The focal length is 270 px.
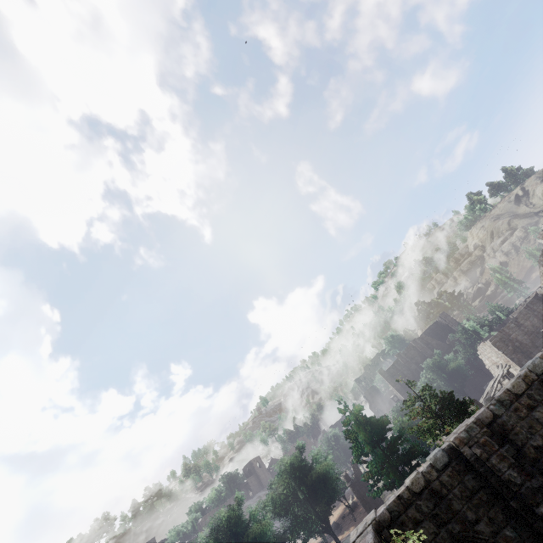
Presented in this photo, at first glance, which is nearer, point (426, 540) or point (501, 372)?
point (426, 540)

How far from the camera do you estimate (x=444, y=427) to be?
15.4 m

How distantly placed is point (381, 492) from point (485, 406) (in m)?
18.5

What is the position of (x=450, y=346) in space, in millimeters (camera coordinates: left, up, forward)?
(-35460, -14908, 53906)

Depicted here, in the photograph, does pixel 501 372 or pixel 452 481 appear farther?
pixel 501 372

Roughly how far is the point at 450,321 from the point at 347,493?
148 ft

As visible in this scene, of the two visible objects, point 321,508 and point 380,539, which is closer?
point 380,539

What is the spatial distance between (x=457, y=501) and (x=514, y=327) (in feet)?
113

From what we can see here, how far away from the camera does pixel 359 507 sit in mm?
48125

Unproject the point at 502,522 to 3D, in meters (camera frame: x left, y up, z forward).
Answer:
(-7.34, -7.96, 8.62)

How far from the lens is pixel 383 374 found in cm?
5516

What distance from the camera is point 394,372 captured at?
5494cm

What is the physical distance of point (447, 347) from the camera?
5397 centimetres

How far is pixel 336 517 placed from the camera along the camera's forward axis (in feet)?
176

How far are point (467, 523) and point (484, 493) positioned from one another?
3.58ft

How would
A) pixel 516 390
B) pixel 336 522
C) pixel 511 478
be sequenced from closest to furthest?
pixel 511 478
pixel 516 390
pixel 336 522

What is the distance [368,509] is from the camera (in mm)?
38812

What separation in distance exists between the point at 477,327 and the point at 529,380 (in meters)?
42.3

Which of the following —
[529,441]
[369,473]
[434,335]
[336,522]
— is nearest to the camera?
[529,441]

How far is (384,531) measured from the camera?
9.05 meters

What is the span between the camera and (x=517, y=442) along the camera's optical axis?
30.9 feet

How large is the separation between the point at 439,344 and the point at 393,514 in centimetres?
5439

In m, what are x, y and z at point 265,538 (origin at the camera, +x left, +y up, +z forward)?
(0.73, -30.41, 30.94)
